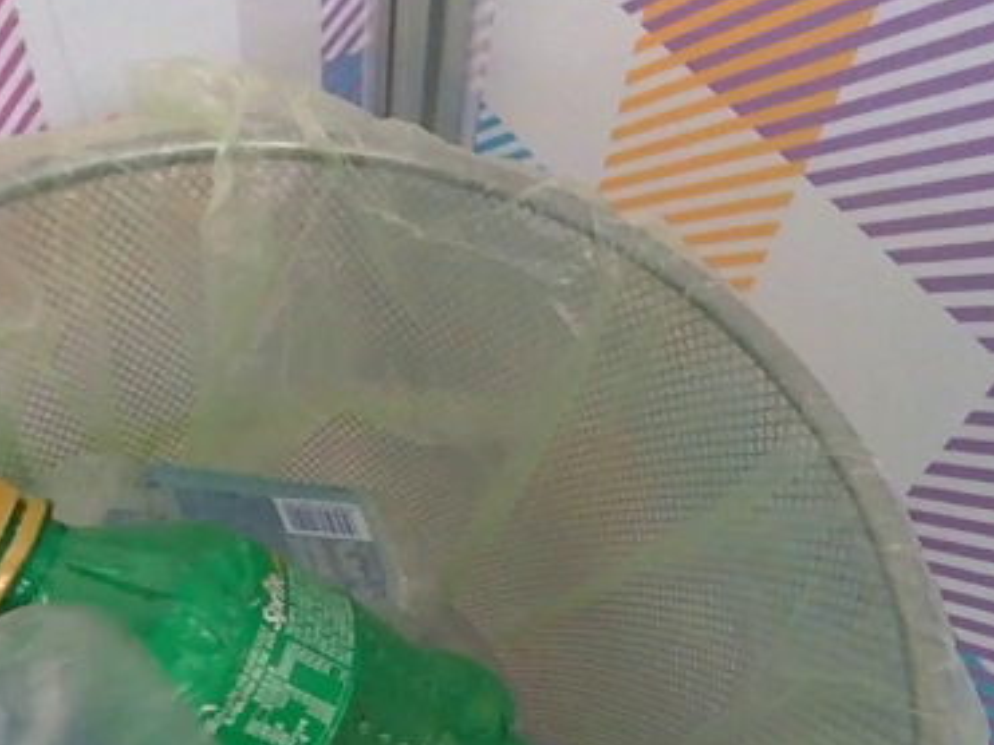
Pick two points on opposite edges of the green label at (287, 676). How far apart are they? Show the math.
True size: about 2.6 cm
Edges: (247, 662), (350, 699)
Size in the image = sqrt((350 - 247)^2 + (699 - 662)^2) = 109 px
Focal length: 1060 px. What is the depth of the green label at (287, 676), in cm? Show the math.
Distance from the camera = focal length * true size / size in the image = 1060 * 2.6 / 109 = 25.3 cm
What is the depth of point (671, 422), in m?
0.263
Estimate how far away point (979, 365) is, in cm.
29.5
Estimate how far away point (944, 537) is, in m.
0.330
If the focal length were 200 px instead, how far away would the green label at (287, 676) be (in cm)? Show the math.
Distance from the camera = focal length * true size / size in the image = 200 * 2.6 / 109 = 4.8 cm
